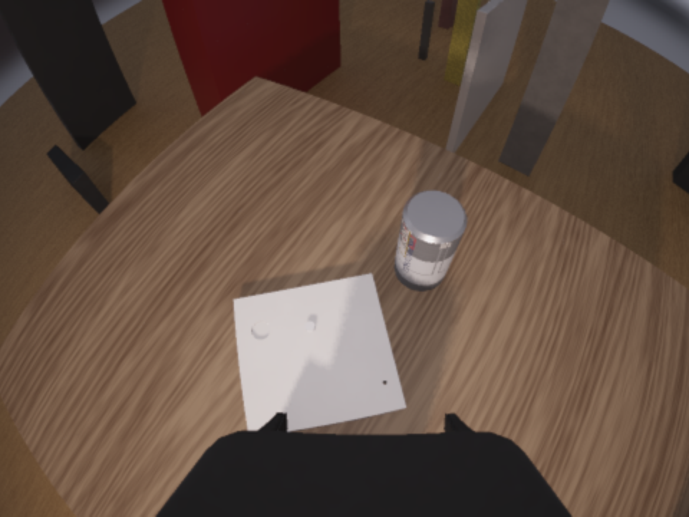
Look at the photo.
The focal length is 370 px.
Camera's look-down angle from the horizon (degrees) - 61°
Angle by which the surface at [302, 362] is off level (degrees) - 0°
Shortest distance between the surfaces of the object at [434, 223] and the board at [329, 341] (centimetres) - 3.0 centimeters
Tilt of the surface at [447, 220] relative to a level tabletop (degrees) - 0°
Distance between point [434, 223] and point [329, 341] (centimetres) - 17.4 centimeters
